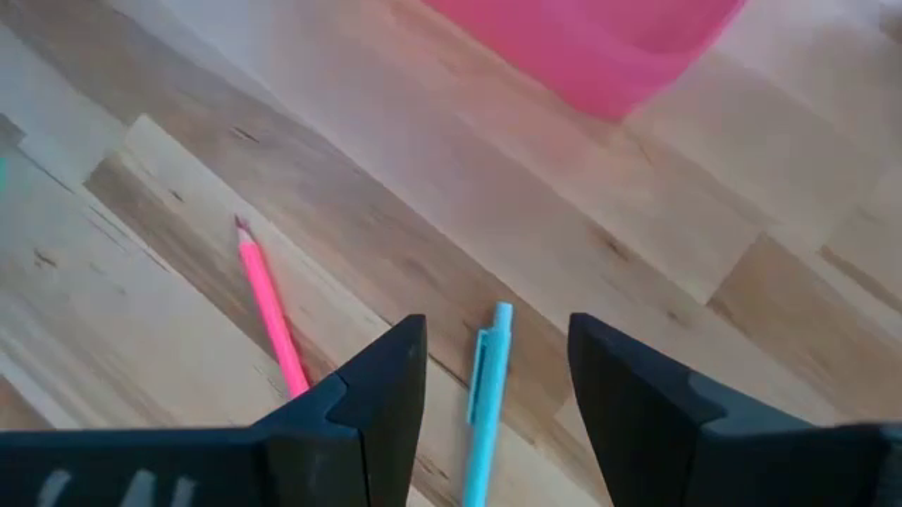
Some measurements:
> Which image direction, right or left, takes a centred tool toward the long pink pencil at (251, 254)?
left
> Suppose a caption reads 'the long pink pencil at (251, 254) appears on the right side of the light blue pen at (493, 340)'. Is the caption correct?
no
